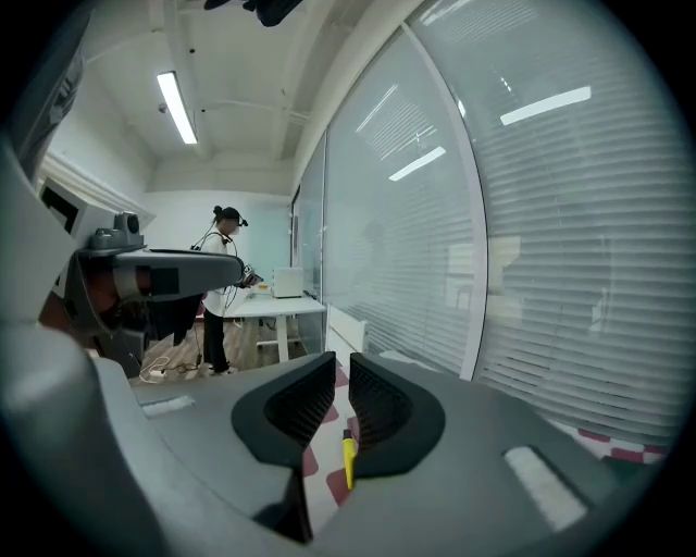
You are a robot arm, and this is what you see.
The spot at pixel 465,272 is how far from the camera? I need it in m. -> roughly 0.34 metres
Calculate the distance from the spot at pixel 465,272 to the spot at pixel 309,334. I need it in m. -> roughly 1.49 metres
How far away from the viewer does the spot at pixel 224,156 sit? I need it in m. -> roughly 2.23 metres
